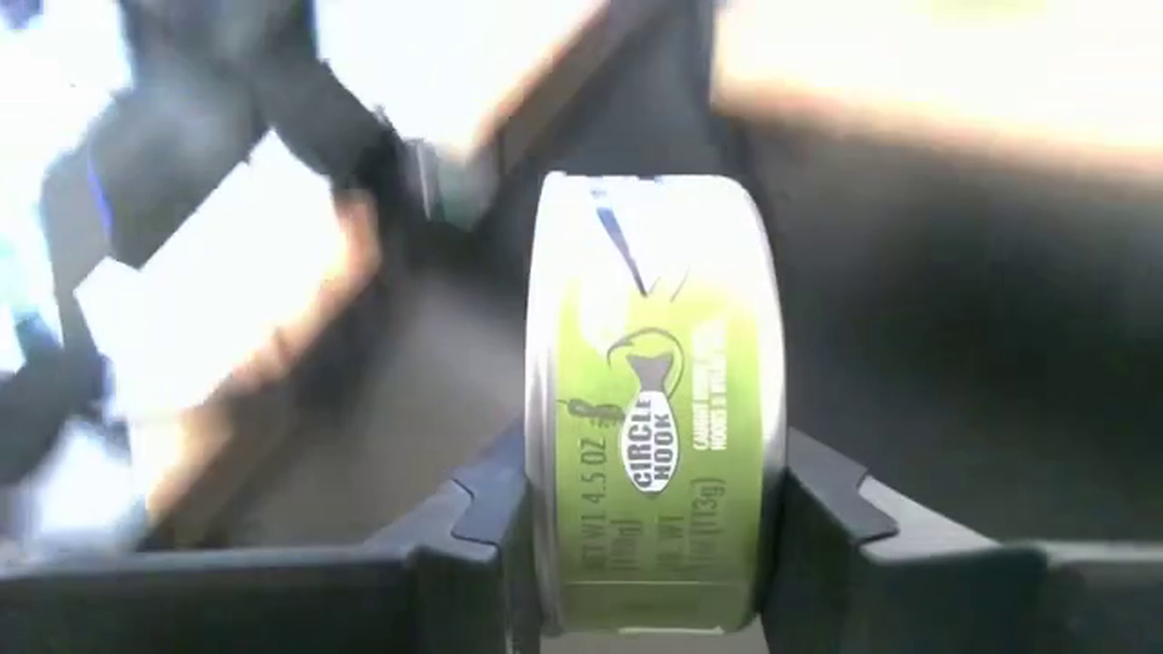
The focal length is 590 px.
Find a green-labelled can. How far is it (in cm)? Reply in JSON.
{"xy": [656, 400], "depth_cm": 7.3}
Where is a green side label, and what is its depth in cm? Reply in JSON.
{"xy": [656, 453], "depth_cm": 7.3}
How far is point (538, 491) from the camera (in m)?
0.07
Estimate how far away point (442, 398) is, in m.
0.44
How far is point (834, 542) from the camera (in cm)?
6.5
